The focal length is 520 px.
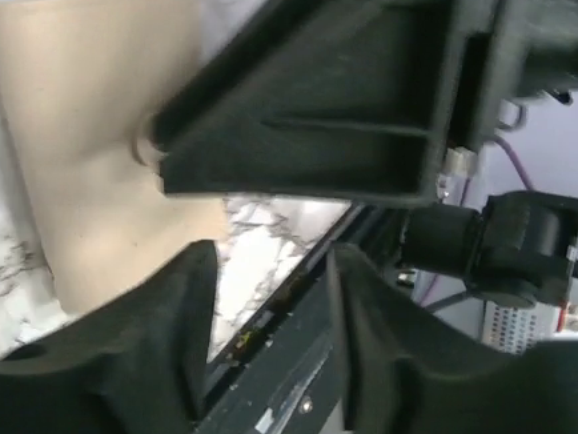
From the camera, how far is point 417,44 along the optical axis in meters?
0.145

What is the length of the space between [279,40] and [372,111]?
0.041m

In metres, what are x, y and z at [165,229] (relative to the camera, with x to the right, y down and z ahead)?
(-0.048, 0.005, 0.206)

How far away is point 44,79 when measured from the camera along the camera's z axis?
0.153 m

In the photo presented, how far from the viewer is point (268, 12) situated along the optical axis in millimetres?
169

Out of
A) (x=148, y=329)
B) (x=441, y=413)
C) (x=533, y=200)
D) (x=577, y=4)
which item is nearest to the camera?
(x=441, y=413)

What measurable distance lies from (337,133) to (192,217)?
0.283 ft

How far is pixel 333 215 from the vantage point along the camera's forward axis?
1.211 feet

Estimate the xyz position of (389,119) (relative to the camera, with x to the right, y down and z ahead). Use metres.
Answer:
(0.029, -0.029, 0.151)

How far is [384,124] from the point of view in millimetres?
149

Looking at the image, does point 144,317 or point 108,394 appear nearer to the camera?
point 108,394

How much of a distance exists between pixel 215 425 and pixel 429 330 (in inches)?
9.69

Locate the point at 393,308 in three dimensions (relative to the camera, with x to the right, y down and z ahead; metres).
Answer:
(0.019, 0.016, 0.095)

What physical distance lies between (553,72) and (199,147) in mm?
115

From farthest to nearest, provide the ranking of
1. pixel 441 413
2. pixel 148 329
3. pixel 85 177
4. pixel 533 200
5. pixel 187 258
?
pixel 533 200 > pixel 85 177 > pixel 187 258 > pixel 148 329 > pixel 441 413

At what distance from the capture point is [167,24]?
0.182m

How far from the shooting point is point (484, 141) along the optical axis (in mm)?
157

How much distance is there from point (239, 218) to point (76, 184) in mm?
115

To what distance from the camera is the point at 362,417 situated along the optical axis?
3.34 inches

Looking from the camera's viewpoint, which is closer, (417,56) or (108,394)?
(108,394)

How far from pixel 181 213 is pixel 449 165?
10.7 centimetres

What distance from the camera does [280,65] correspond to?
0.141 m
